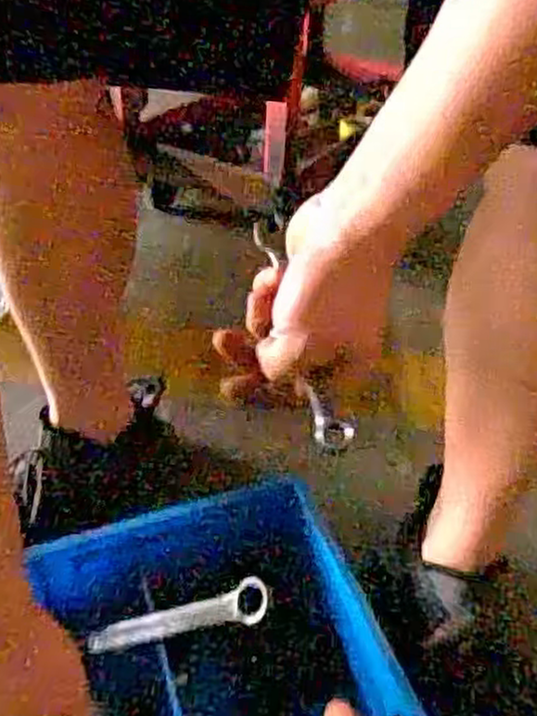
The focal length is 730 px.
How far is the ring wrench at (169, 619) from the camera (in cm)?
54.0
